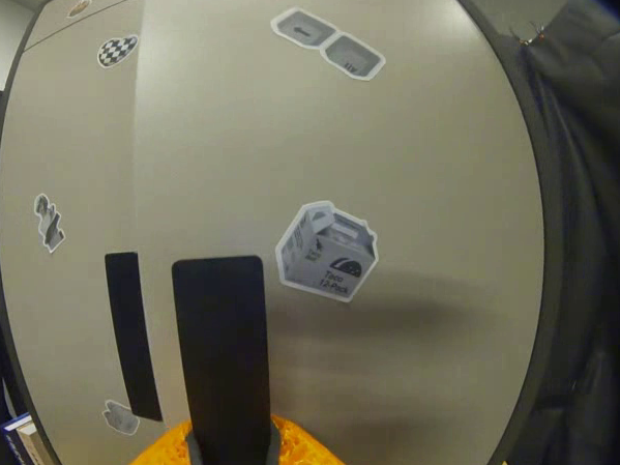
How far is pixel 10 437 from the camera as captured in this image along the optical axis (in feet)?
0.72

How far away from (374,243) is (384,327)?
0.04 metres

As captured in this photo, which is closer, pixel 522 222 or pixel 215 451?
pixel 215 451

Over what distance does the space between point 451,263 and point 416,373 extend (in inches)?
2.27

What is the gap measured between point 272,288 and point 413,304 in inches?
2.47

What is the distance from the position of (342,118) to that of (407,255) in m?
0.07

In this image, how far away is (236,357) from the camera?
111 millimetres

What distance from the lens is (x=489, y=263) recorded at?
138 millimetres

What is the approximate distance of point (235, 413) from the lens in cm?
10.7

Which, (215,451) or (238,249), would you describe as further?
(238,249)

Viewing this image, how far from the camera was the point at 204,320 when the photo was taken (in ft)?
0.36

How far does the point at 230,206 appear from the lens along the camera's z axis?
0.15m

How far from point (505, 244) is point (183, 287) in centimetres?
14.3

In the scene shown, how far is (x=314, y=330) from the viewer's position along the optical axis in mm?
142

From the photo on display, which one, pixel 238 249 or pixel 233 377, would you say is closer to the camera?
pixel 233 377

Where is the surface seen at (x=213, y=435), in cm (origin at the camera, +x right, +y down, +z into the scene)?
(-3.5, 9.0, 10.5)

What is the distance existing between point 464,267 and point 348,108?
3.68 inches

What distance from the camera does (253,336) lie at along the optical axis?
11.2 cm

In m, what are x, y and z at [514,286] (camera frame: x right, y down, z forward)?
(0.103, 0.025, 0.141)

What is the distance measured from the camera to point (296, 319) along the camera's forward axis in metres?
0.14

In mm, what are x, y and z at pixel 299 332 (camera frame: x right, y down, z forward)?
(-4, 50, 142)
